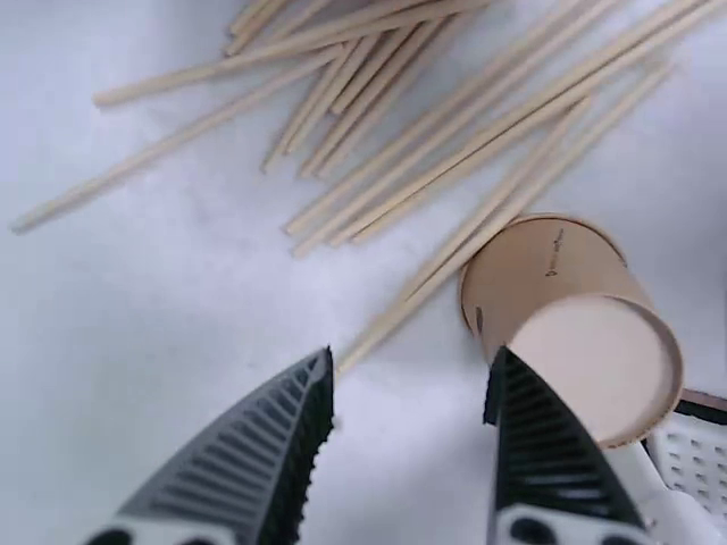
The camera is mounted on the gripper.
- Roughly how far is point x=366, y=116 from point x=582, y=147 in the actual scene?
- approximately 91 mm
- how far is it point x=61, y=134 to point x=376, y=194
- approximately 150 mm
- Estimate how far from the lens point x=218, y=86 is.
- approximately 225 mm
